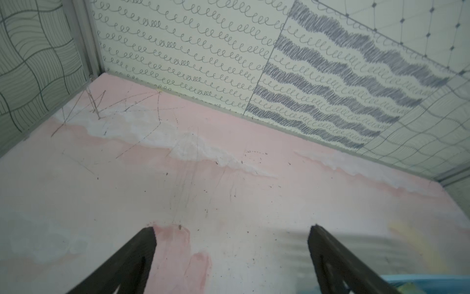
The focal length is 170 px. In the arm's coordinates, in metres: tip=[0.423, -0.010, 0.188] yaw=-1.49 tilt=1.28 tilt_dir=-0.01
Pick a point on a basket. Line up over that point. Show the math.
Basket: pixel (420, 278)
Going straight down, the gripper lands at: (192, 284)
Gap right in the image ≈ 0.297 m
Gap up in the image ≈ 0.007 m
Image right, in the arm's axes = (cos(yaw), sin(yaw)) = (cos(-1.49), sin(-1.49)) = (0.081, -0.997)
Image up, in the arm's axes = (-sin(yaw), cos(yaw)) = (0.997, 0.081)
Move = gap right × image right + gap up × image up = 0.297 × (0.081, -0.997) + 0.007 × (0.997, 0.081) = (0.031, -0.296) m
New position = tip + move = (0.423, -0.010) + (0.031, -0.296) = (0.454, -0.306) m
Length of the move = √(0.031² + (-0.296)²) = 0.298 m
Lined up to begin with (within 0.02 m)? 0.298 ≥ 0.02, so no
